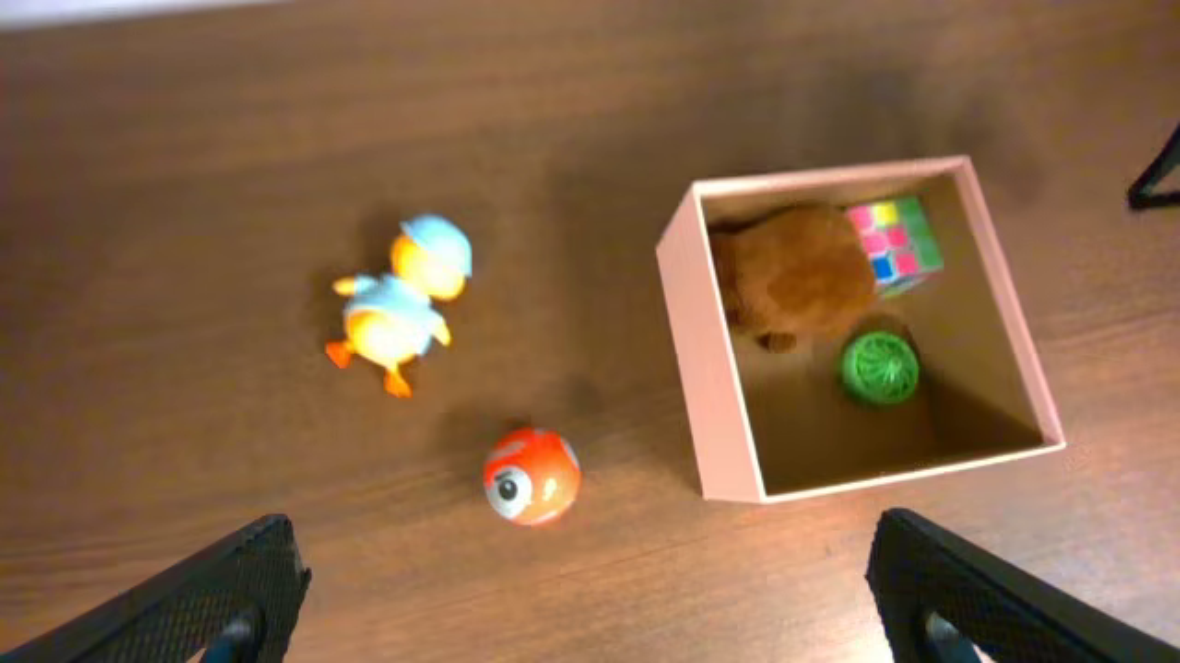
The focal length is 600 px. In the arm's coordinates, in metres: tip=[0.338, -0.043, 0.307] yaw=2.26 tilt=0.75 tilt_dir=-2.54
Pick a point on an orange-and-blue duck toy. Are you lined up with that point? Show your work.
Orange-and-blue duck toy: at (395, 323)
Where the gripper would land if it went straight down: (548, 519)
Offset right in the image ≈ -0.101 m
Offset up in the image ≈ 0.118 m
Image right, in the arm's axes = (cos(yaw), sin(yaw)) = (cos(2.26), sin(2.26)) = (-0.636, 0.772)
Image up, in the arm's axes = (-sin(yaw), cos(yaw)) = (-0.772, -0.636)
Move = offset right * image right + offset up * image up = -0.101 * (-0.636, 0.772) + 0.118 * (-0.772, -0.636) = (-0.027, -0.153) m
Target = tip + move = (0.338, -0.043) + (-0.027, -0.153) = (0.311, -0.196) m
Distance to move = sqrt((-0.027)^2 + (-0.153)^2) = 0.155 m
Lined up (within 0.02 m)? 0.155 >= 0.02, so no
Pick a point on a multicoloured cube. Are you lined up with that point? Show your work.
Multicoloured cube: at (891, 223)
Where the gripper would land if it went straight down: (548, 519)
Offset right in the image ≈ 0.233 m
Offset up in the image ≈ 0.202 m
Image right, in the arm's axes = (cos(yaw), sin(yaw)) = (cos(2.26), sin(2.26)) = (-0.636, 0.772)
Image up, in the arm's axes = (-sin(yaw), cos(yaw)) = (-0.772, -0.636)
Move = offset right * image right + offset up * image up = 0.233 * (-0.636, 0.772) + 0.202 * (-0.772, -0.636) = (-0.304, 0.051) m
Target = tip + move = (0.338, -0.043) + (-0.304, 0.051) = (0.034, 0.008) m
Distance to move = sqrt((-0.304)^2 + 0.051^2) = 0.308 m
Lined up (within 0.02 m)? 0.308 >= 0.02, so no
